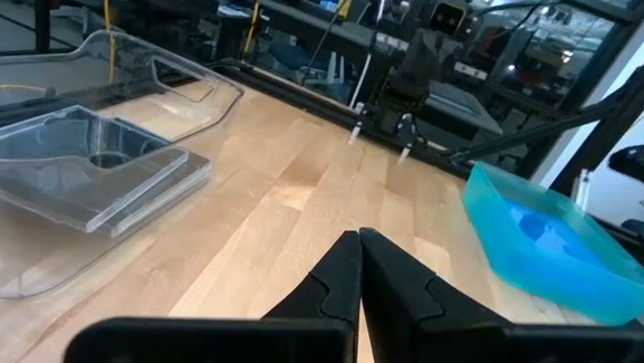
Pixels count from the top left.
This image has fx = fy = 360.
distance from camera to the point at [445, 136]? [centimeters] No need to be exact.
It's roughly 107 centimeters from the lens.
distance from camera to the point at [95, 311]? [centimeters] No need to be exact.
It's roughly 23 centimeters from the lens.
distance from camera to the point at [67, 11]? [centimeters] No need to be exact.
It's roughly 338 centimeters from the lens.
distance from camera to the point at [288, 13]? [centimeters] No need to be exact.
It's roughly 104 centimeters from the lens.
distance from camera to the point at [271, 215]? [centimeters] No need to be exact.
It's roughly 39 centimeters from the lens.
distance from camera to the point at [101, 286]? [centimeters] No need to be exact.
It's roughly 25 centimeters from the lens.
